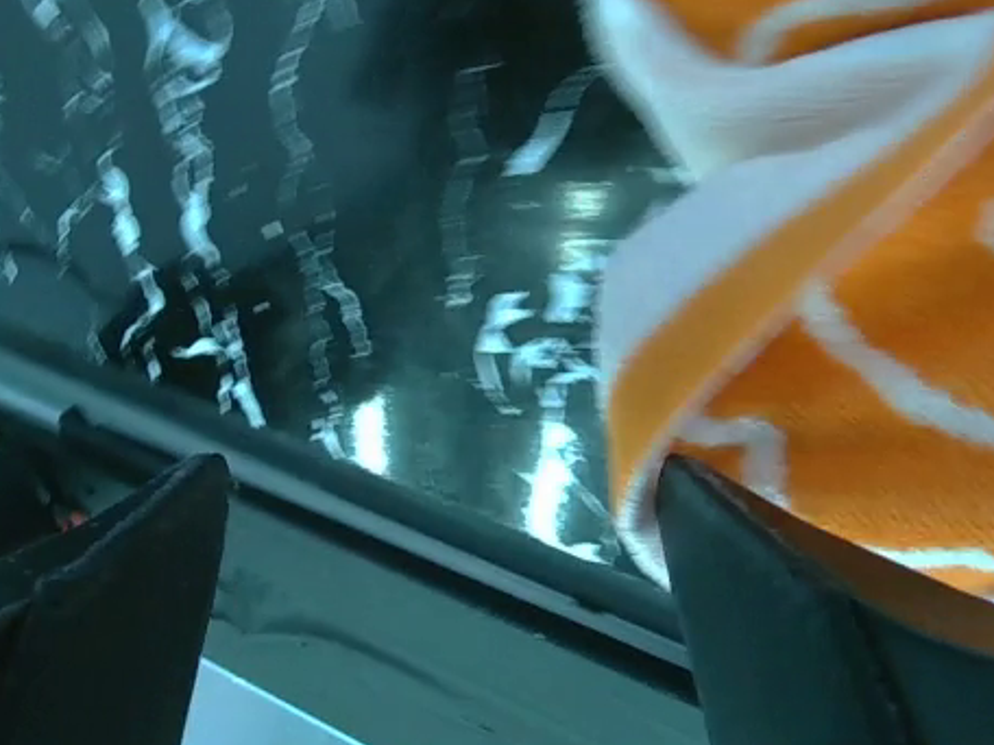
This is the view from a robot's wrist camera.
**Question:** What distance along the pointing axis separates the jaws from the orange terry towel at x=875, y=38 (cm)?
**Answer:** About 5.6 centimeters along the axis.

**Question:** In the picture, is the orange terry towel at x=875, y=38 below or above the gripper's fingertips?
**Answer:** The orange terry towel at x=875, y=38 appears above the gripper's fingertips in the picture.

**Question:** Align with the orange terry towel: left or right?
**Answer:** Going by the photo, right.

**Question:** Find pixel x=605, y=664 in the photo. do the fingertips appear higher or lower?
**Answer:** In the photo, the fingertips appear higher than pixel x=605, y=664.

